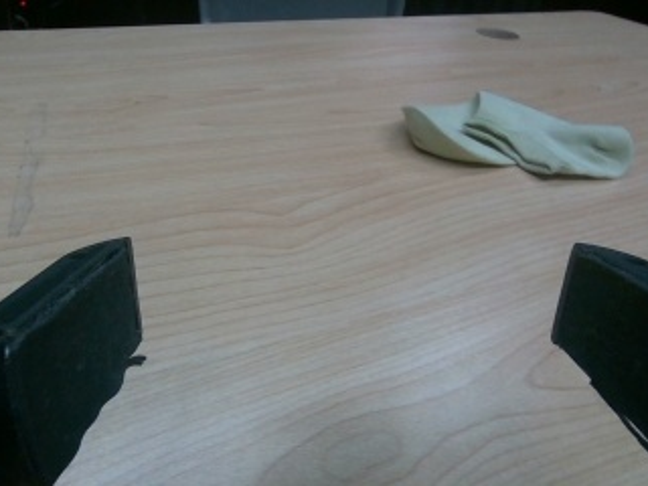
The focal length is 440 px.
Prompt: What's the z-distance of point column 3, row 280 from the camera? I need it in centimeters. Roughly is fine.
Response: Depth: 17 centimeters.

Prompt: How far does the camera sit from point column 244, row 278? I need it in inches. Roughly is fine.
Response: 7 inches or so.

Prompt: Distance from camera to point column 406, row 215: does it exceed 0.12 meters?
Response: yep

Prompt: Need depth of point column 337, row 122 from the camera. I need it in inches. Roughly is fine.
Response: Roughly 12 inches from the viewpoint.

